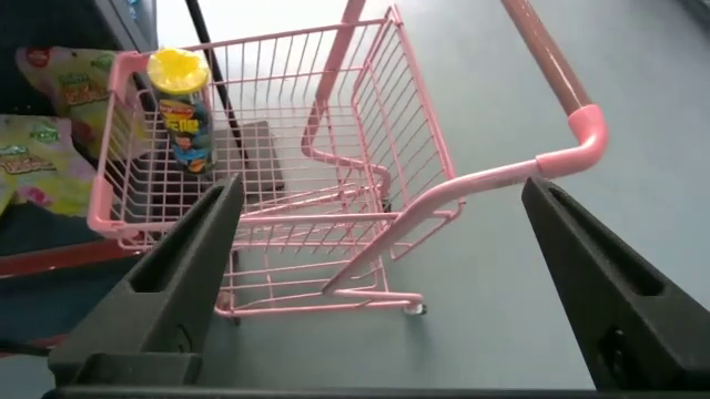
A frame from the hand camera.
Quick one: pixel (88,293) or pixel (439,20), which is farther out from the camera?
Of pixel (439,20) and pixel (88,293), the more remote from the camera is pixel (439,20).
Of pixel (414,314) and pixel (631,102), which sits deeper in the scene?
Of pixel (414,314) and pixel (631,102), the one sitting further away is pixel (631,102).
Which is closer to the camera if you compare pixel (176,24) and pixel (46,286)?
Between pixel (176,24) and pixel (46,286), the lens is nearest to pixel (46,286).
dist pixel (176,24) to pixel (88,293) (centimetres)?
The actual distance between pixel (176,24) and pixel (88,293) is close to 115.9 cm.
What is the depth value of pixel (19,181) (centimetres)?
The photo places pixel (19,181) at a depth of 57.5 cm.
